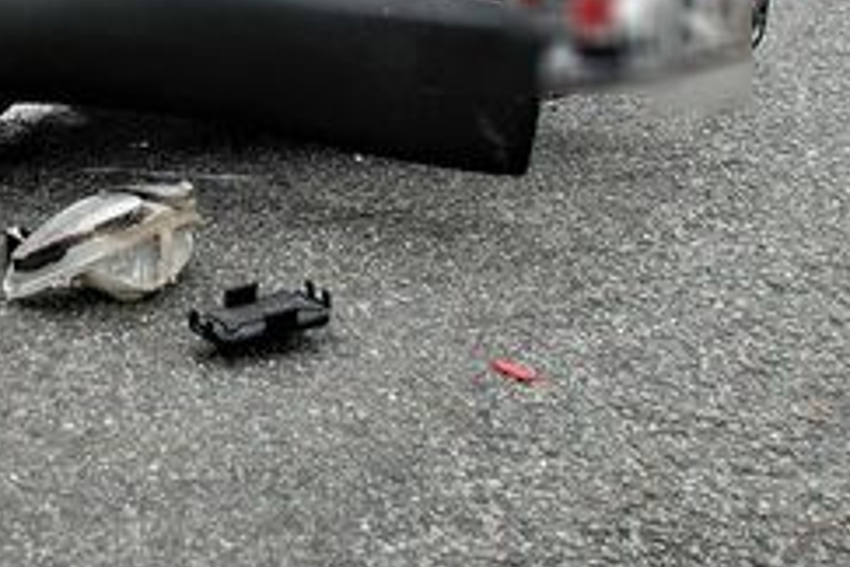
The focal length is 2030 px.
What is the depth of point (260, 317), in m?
3.02
